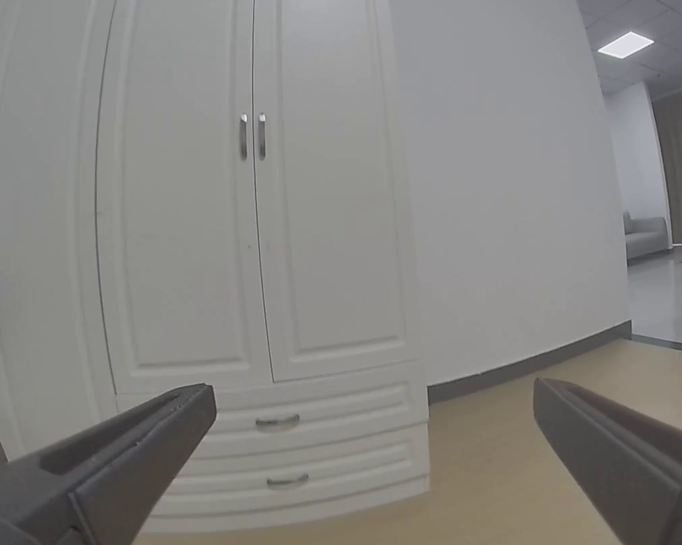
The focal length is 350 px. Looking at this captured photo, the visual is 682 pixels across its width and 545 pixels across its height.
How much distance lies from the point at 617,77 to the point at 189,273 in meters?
6.061

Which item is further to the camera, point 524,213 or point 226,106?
point 524,213

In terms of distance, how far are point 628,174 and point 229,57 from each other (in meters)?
5.922

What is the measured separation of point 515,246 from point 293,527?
4.738 feet

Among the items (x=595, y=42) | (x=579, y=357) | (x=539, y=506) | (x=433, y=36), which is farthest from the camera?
(x=595, y=42)

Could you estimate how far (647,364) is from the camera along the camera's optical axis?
1.391 m

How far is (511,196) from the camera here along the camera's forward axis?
5.049 feet

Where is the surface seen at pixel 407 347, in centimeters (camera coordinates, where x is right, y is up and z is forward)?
(17.3, -20.0, 92.1)

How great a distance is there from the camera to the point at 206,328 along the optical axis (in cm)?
82.2

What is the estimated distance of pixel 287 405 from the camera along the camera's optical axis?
2.841ft

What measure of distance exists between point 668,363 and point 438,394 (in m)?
1.193

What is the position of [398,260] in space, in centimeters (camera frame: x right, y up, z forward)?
(14.8, 3.0, 89.8)

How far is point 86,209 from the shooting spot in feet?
2.425

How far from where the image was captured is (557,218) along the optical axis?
1.613 metres

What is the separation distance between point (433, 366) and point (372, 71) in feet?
3.964

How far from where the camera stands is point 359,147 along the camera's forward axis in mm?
853

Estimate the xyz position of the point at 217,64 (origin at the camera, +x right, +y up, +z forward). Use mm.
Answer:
(-325, 514, 765)

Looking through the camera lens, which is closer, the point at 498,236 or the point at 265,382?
the point at 265,382

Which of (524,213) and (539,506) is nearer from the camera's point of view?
(539,506)

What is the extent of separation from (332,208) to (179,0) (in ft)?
2.345

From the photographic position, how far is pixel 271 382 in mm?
861

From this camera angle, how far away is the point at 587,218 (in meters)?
1.665

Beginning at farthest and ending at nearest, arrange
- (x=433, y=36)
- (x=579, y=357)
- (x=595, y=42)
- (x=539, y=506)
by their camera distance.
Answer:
(x=595, y=42)
(x=579, y=357)
(x=433, y=36)
(x=539, y=506)
